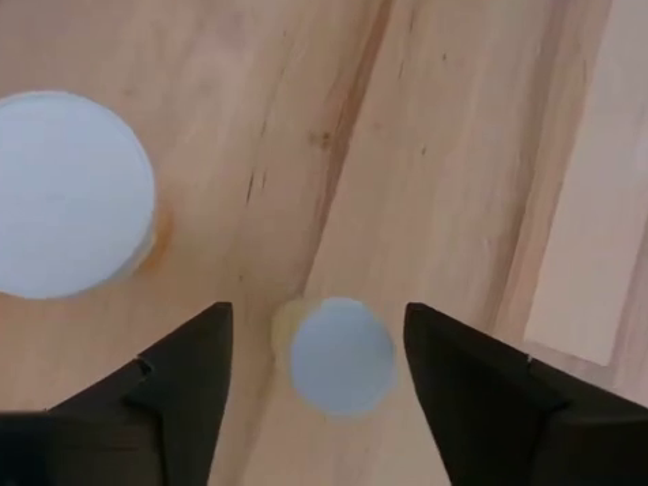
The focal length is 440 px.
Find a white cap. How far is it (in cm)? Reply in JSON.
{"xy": [45, 185], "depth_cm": 9.3}
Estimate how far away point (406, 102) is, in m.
0.176
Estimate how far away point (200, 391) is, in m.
0.076
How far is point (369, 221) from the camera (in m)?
0.171
